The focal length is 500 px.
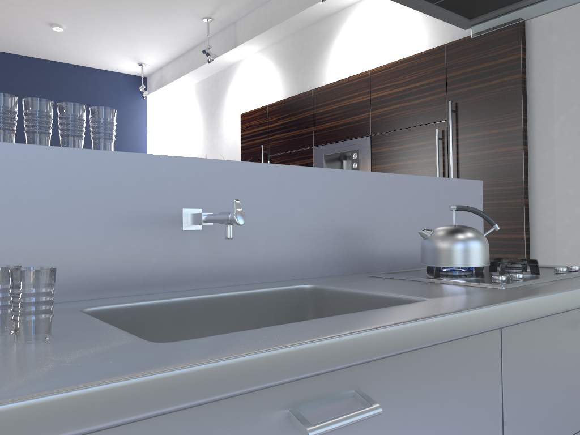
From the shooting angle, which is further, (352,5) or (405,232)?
(352,5)

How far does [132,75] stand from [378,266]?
7022 millimetres

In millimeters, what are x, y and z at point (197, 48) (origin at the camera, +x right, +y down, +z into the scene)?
(-1223, -2239, 6674)

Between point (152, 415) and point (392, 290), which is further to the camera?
point (392, 290)

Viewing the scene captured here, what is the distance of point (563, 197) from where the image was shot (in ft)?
10.8

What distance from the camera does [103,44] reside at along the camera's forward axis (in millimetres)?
6589

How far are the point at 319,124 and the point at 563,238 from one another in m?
2.59

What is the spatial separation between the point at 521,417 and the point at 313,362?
0.74 meters

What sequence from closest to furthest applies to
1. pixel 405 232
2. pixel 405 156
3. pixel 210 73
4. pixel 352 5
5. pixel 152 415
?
1. pixel 152 415
2. pixel 405 232
3. pixel 405 156
4. pixel 352 5
5. pixel 210 73

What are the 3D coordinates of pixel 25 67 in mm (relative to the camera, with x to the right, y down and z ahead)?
(-3674, -2091, 6984)

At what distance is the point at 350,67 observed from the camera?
15.9 feet

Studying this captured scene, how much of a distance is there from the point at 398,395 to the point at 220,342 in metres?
0.39

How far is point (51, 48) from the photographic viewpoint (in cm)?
671

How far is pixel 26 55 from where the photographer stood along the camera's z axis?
6985 mm

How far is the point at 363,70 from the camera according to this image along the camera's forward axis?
4.71 m

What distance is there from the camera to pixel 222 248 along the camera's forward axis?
154 centimetres

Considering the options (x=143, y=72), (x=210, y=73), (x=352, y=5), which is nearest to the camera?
(x=352, y=5)

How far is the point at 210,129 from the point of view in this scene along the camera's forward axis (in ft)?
23.0

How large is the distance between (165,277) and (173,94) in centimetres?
703

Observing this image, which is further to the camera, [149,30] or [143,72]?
[143,72]

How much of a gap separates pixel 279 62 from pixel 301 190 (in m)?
4.35

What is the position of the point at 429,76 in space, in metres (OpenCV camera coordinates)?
(1.12, -1.13, 4.04)

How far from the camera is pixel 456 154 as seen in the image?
3.85 m
